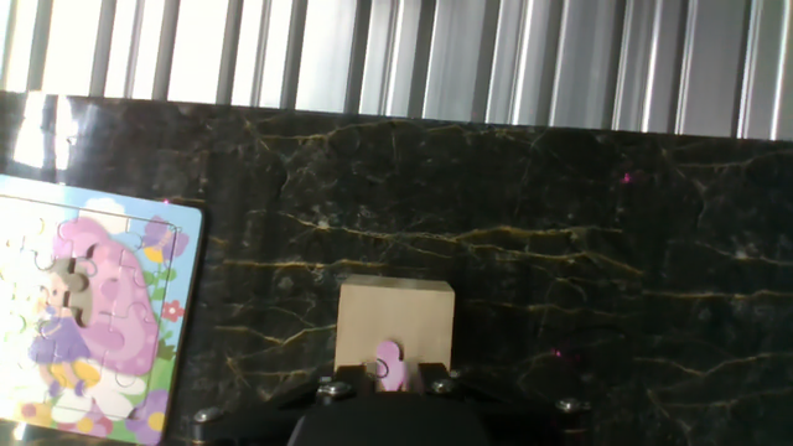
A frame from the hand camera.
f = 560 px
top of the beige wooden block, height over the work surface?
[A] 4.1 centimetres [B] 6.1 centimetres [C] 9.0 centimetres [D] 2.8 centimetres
[B]
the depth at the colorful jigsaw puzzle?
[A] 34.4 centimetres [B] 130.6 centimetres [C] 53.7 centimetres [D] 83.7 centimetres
[A]
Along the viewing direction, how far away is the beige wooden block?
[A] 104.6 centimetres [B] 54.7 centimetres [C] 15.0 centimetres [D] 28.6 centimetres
[D]
